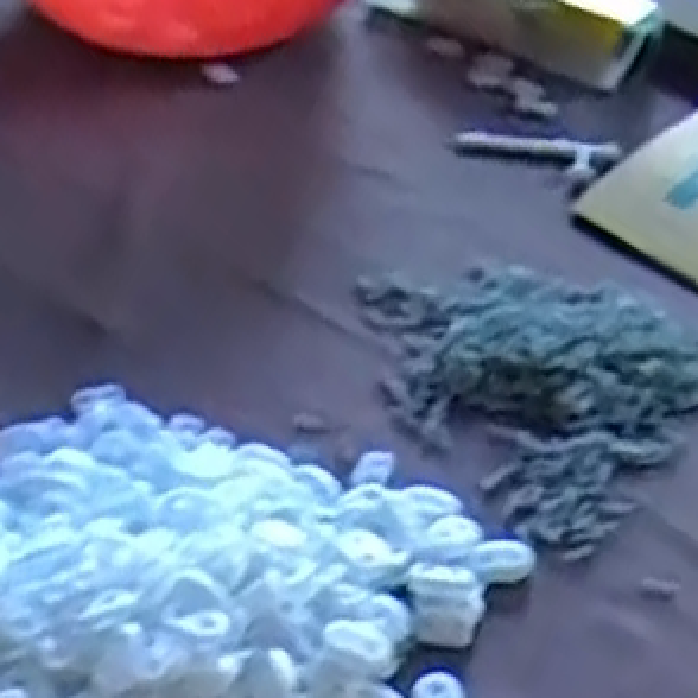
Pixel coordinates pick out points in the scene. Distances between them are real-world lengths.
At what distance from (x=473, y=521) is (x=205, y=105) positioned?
31.0 centimetres

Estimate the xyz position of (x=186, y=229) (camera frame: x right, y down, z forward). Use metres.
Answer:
(-0.072, -0.052, 0.640)

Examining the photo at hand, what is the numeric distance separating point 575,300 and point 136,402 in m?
0.185

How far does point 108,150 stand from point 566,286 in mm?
234

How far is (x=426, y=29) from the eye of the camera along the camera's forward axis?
76.8cm

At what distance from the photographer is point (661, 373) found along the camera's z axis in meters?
0.558

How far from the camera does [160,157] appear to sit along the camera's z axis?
0.683m

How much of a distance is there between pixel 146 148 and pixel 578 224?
20.9 cm

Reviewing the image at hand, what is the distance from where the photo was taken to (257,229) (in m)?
0.644

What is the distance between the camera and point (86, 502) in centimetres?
47.5

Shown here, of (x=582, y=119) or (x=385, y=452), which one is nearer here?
(x=385, y=452)

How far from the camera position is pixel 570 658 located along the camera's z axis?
0.461 m

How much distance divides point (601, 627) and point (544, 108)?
0.339 m

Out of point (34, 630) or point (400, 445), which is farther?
point (400, 445)

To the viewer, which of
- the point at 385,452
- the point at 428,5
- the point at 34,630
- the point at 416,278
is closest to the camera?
the point at 34,630

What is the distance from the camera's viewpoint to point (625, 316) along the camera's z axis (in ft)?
1.887

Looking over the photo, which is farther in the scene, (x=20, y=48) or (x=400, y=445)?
(x=20, y=48)

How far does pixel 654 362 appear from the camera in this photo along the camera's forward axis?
560mm

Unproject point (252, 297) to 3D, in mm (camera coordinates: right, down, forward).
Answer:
(-41, -21, 610)

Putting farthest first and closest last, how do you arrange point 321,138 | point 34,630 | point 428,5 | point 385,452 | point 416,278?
point 428,5, point 321,138, point 416,278, point 385,452, point 34,630

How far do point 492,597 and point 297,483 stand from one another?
8.1 centimetres

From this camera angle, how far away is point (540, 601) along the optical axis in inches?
18.76

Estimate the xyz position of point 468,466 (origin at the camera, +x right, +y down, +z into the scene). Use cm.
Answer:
(4.5, 4.4, 52.8)
